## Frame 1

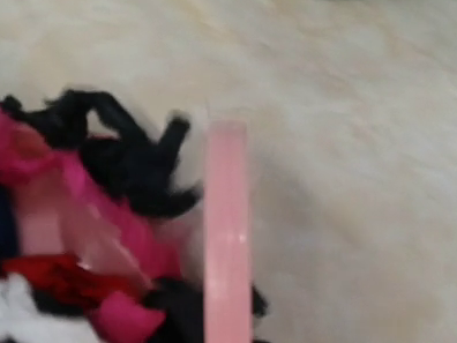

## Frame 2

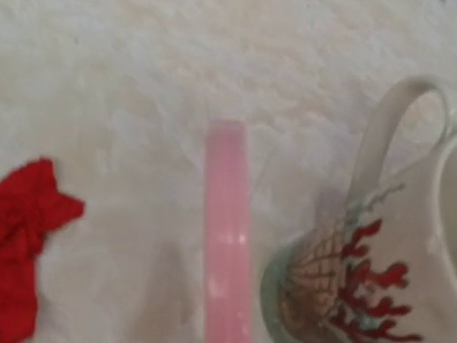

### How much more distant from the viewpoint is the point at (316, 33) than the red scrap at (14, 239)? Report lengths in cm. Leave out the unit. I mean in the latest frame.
15.6

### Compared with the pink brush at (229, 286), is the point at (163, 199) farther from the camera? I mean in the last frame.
yes

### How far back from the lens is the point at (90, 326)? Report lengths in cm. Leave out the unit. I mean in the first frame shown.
18.2

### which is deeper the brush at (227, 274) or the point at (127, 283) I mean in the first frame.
point at (127, 283)

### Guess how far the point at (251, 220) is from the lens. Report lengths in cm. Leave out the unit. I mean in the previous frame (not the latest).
27.8

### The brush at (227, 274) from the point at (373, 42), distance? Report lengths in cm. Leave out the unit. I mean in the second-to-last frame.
25.8

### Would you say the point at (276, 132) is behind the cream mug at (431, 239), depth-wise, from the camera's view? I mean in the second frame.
yes

